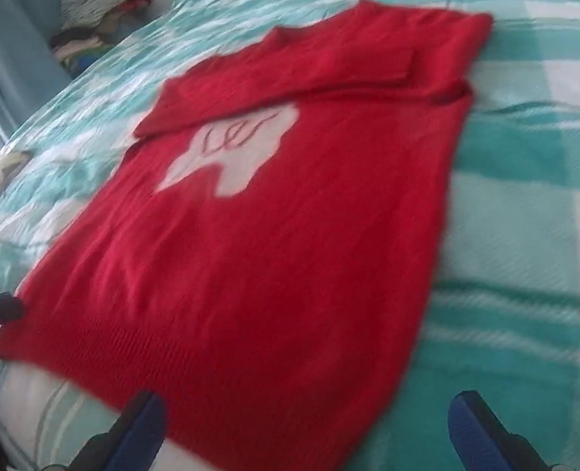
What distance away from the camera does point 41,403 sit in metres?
0.198

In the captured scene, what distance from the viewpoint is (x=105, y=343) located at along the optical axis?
208mm

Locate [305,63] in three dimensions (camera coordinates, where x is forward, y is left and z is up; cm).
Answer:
(36.3, -1.4, 17.5)

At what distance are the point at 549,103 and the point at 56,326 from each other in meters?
0.394

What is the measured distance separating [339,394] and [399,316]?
41 millimetres

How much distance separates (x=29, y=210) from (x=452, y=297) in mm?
565

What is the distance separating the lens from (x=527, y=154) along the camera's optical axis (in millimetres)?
197

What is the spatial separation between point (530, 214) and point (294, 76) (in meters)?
0.261

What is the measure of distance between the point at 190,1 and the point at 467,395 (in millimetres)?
1765

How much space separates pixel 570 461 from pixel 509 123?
21.3cm

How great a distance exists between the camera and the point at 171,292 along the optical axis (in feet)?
0.693

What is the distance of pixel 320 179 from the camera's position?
22.9 cm

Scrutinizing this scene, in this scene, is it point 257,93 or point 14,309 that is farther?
point 257,93

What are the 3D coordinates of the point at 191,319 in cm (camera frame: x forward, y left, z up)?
(19.2, 5.2, -4.3)

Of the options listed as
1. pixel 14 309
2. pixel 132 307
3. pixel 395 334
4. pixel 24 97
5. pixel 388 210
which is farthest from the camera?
pixel 24 97

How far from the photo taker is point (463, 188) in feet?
0.630

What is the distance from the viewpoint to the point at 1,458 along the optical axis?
0.187m

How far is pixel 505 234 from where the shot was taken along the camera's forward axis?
0.162 metres

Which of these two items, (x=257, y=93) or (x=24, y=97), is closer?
(x=257, y=93)

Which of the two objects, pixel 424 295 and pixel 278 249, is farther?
pixel 278 249

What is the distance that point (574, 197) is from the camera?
0.164 metres

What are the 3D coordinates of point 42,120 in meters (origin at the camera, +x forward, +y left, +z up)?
(0.952, 0.742, 0.374)

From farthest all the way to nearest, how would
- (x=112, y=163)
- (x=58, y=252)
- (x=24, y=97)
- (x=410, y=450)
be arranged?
(x=24, y=97) > (x=112, y=163) > (x=58, y=252) > (x=410, y=450)
